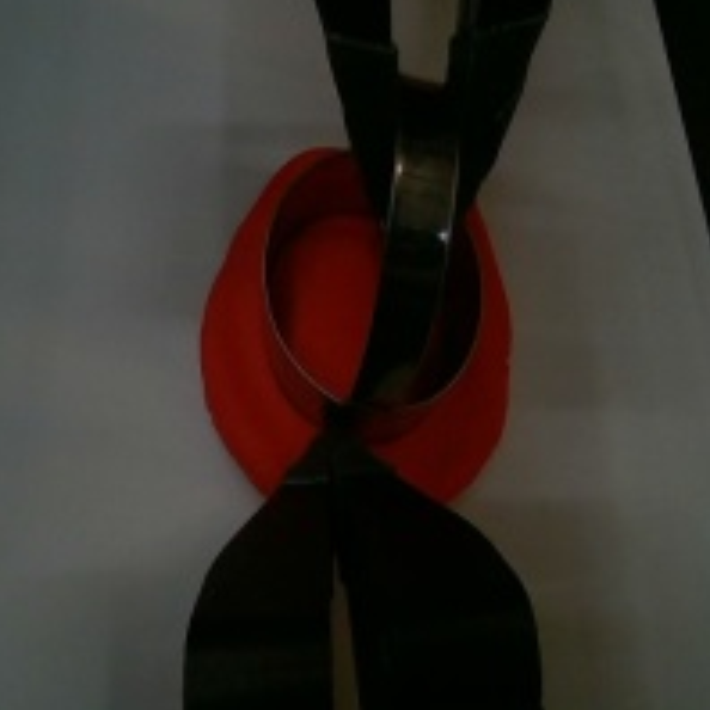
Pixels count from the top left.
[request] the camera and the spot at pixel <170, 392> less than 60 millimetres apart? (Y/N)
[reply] N
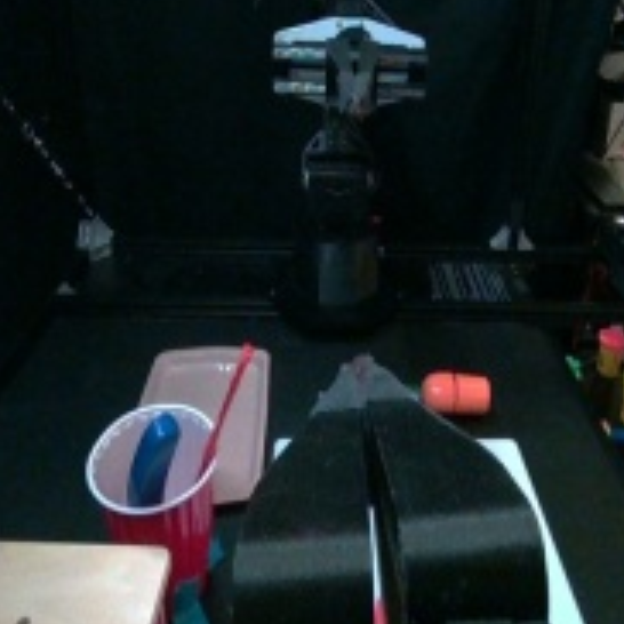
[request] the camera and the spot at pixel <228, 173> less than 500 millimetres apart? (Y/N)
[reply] N
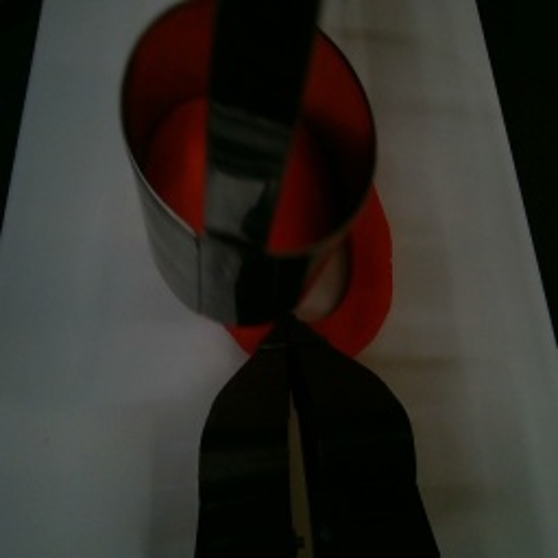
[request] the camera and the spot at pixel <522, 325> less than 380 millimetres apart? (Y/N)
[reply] Y
